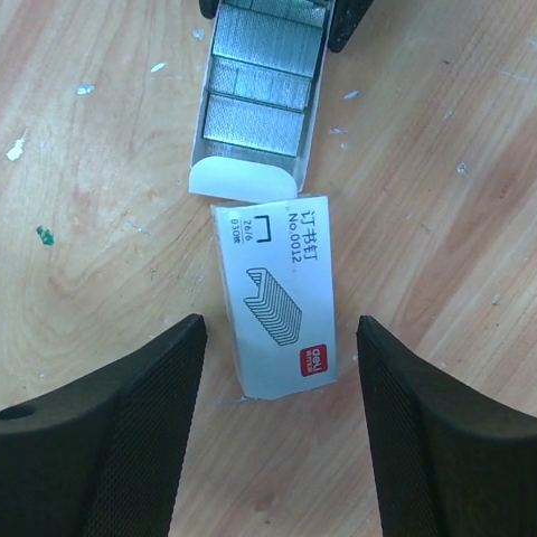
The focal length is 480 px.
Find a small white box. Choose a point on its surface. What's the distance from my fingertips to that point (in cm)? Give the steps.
Where the fingertips would meet: pixel (279, 329), depth: about 14.9 cm
Small white box: pixel (272, 234), depth: about 12.6 cm
Ahead = object depth - fingertip depth = 12.6 - 14.9 = -2.3 cm
Right of the fingertips: about -0.1 cm
Down from the fingertips: about -2.8 cm
Total distance = sqrt(ahead^2 + right^2 + down^2) = sqrt((-2.3)^2 + (-0.1)^2 + (-2.8)^2) = 3.6 cm
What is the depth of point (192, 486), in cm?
16.9
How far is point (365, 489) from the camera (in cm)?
17.5
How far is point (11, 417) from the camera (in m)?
0.074
